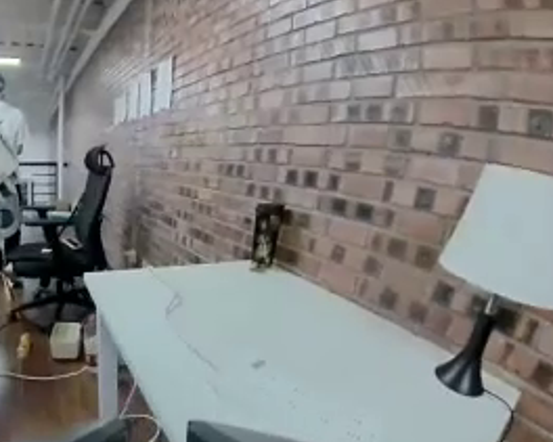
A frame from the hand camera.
**Can you tell how far the spot at pixel (158, 363) is from the camera, in inches?**
Around 15.9 in

**Measured from the camera, is the spot at pixel (68, 231) farther than the spot at pixel (277, 407)? Reply YES or NO.**
YES

**So how far away from us is the spot at pixel (76, 327) in this picture, in inches?**
Around 54.4 in

**Depth estimate for the spot at pixel (327, 424), please. In inches, please.**
Around 14.6 in

**Depth reading at the spot at pixel (130, 55), in inches?**
Around 82.0 in

**camera to the spot at pixel (426, 302) distance pls
In inches, please.**
Around 27.3 in

**Calculate the distance from the spot at pixel (277, 407) to the spot at pixel (158, 363). In inches, please.**
Around 7.1 in

